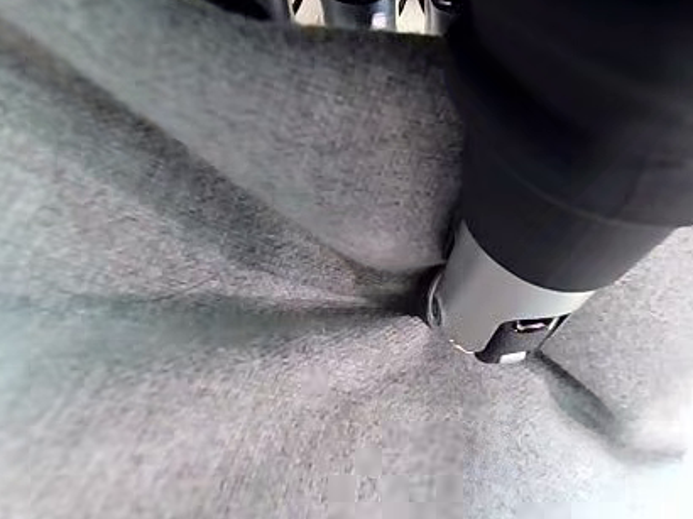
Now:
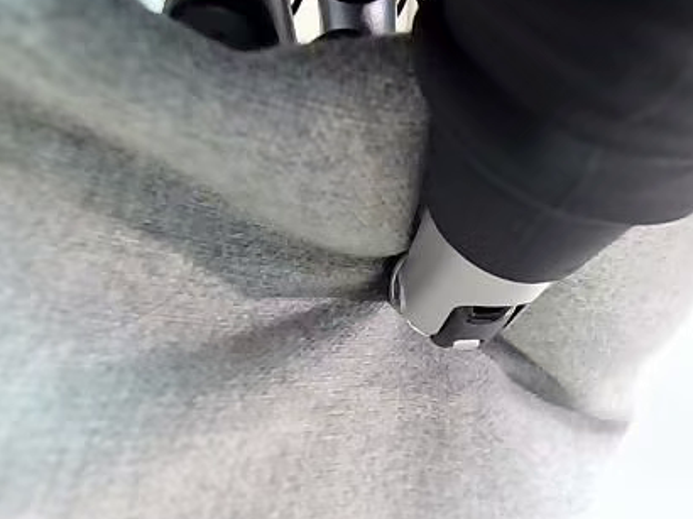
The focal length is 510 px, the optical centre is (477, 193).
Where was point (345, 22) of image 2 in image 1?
on the gripper
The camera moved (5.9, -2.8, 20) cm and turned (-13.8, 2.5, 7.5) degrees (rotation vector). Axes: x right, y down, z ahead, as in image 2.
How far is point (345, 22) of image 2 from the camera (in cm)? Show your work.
Match in image 1: it moves with the camera, so can't triangulate
Depth by eye: about 13.0 cm
